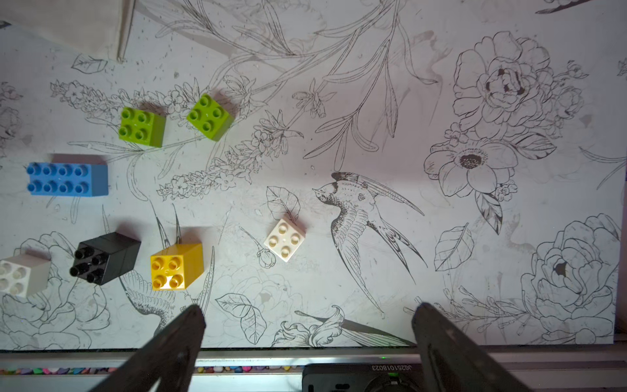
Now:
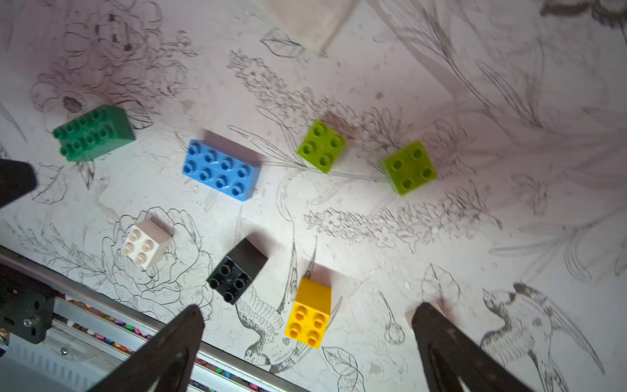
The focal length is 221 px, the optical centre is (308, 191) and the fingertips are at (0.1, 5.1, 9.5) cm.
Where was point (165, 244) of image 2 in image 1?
[42, 269]
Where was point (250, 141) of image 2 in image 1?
[90, 148]
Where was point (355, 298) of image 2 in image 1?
[223, 242]
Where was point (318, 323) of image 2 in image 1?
[172, 264]
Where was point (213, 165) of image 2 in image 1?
[55, 176]
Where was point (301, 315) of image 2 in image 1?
[157, 265]
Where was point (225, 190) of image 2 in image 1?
[70, 191]
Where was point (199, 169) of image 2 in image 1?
[44, 184]
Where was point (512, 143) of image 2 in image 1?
[282, 73]
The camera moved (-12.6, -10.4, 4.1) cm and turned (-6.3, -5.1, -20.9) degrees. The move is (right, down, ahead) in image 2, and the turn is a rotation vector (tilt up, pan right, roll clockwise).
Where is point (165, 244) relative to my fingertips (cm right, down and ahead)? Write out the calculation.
Match in image 1: (42, 269)
Lens distortion: small
With the camera's turn undone = (42, 269) rotated by (6.3, 5.1, 20.9) degrees = (82, 152)
Shift in y = 152 - 244 = -92 px
Pixels from centre = 152 - 191 = -39 px
Depth = (focal length * move down - pixels from centre * move ahead) / shift = (221 * (-10.4) - (-39) * 4.1) / (-92) = (-2298.4 - (-159.9)) / (-92) = -2138.5 / (-92) = 23.2 cm
Right of the camera: about -15.0 cm
Down from the camera: about 5.2 cm
Offset = (right, down, depth) - fingertips = (-15.0, 5.2, 23.2) - (0.1, 5.1, 9.5) = (-15.1, 0.1, 13.7) cm
Between the fingers? no
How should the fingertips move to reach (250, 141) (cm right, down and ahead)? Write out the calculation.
Match in image 1: (90, 148)
Lens distortion: small
With the camera's turn undone = (90, 148) rotated by (6.3, 5.1, 20.9) degrees = (149, 57)
Shift in x = 149 - 250 = -101 px
Pixels from centre = 149 - 308 = -159 px
Depth = (focal length * move right - pixels from centre * move ahead) / shift = (221 * (-12.6) - (-159) * 4.1) / (-101) = (-2784.6 - (-651.9)) / (-101) = -2132.7 / (-101) = 21.1 cm
Right of the camera: about -5.5 cm
Down from the camera: about -4.5 cm
Offset = (right, down, depth) - fingertips = (-5.5, -4.5, 21.1) - (0.1, 5.1, 9.5) = (-5.6, -9.6, 11.6) cm
Between the fingers? no
